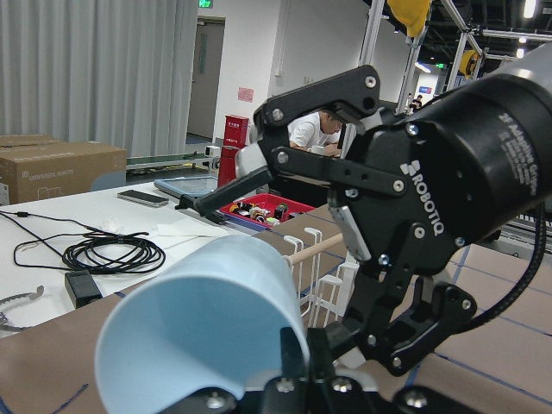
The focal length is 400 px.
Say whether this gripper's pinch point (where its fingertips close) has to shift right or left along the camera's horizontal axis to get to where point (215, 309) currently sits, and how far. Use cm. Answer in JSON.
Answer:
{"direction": "left", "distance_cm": 4.5}

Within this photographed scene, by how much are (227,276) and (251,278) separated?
0.034ft

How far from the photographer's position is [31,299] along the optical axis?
2.453 feet

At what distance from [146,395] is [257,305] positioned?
6.8cm

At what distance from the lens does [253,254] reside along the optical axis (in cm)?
18.1

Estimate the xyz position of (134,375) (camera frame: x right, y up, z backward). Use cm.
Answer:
(-5.9, -6.8, -16.0)

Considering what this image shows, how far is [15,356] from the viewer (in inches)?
19.97

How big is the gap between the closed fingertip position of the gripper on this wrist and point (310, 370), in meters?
0.03

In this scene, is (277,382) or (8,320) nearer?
(277,382)

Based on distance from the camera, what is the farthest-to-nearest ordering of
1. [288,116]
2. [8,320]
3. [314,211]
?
[314,211] > [8,320] > [288,116]

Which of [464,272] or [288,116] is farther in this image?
[464,272]

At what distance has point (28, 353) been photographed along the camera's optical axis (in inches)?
20.31

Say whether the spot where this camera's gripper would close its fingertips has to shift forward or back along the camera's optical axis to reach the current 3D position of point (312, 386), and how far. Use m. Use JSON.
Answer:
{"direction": "back", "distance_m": 0.032}

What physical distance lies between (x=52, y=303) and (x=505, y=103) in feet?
2.65

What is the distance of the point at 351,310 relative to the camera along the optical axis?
0.21m

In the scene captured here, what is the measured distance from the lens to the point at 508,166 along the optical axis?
0.18 m

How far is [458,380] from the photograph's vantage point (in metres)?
0.61

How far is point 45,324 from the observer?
57.4cm

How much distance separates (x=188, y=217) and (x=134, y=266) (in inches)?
15.72

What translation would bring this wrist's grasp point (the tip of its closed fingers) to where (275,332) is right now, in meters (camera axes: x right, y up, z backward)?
(-0.014, -0.004, -0.036)

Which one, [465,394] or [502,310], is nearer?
[502,310]

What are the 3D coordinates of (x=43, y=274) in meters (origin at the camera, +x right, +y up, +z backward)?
(-0.496, -0.143, -0.835)

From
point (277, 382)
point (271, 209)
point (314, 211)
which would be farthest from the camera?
point (271, 209)

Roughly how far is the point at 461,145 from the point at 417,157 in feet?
0.07

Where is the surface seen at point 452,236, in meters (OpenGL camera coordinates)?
(0.089, -0.016, -0.206)

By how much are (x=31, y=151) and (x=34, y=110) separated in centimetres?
72.1

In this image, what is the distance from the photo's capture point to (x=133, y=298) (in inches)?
6.34
